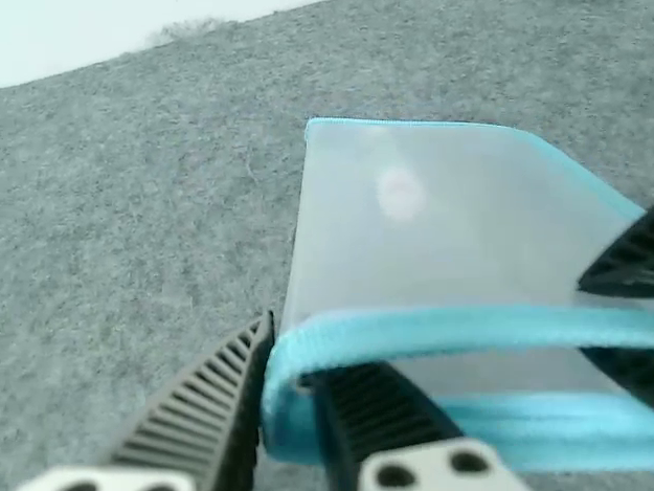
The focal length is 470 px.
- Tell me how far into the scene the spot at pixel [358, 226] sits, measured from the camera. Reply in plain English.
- The spot at pixel [358, 226] sits about 20.5cm away.
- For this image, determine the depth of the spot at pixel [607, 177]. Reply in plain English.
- About 26.0cm from the camera.
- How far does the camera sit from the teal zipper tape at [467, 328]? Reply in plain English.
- 9.4cm, roughly.
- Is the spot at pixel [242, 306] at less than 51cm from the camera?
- yep
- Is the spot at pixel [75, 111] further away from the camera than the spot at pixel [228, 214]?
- yep
